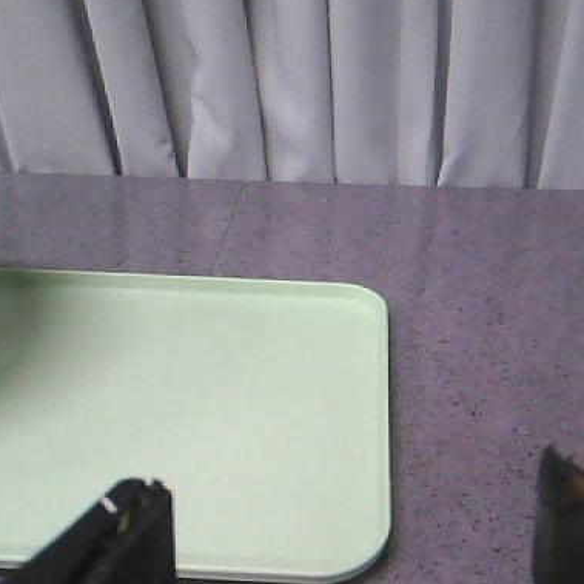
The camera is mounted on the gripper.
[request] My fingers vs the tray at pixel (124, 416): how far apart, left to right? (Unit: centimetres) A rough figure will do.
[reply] left: 13
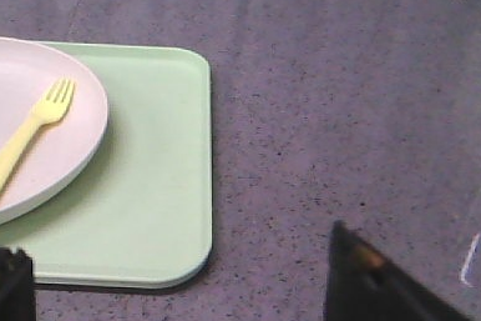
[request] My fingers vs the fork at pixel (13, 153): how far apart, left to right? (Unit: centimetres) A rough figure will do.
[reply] left: 11
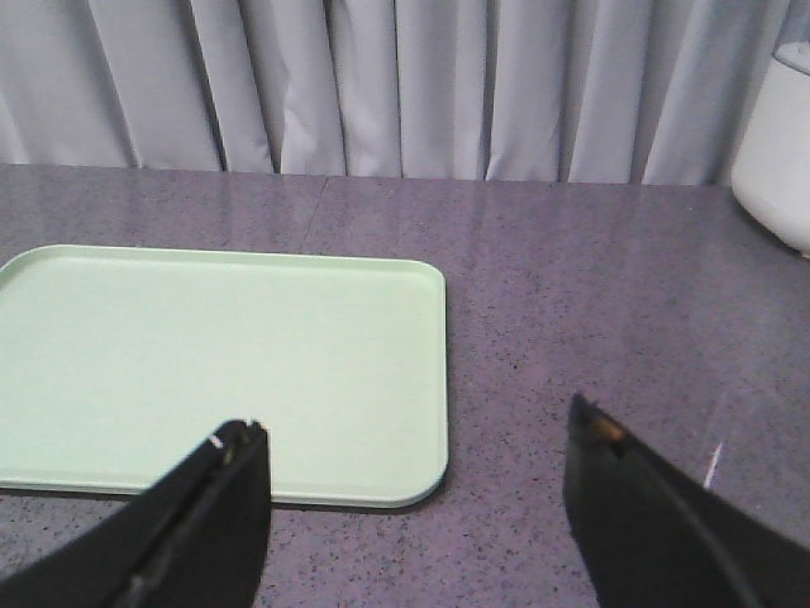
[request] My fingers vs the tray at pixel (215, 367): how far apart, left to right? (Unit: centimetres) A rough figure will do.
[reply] left: 13
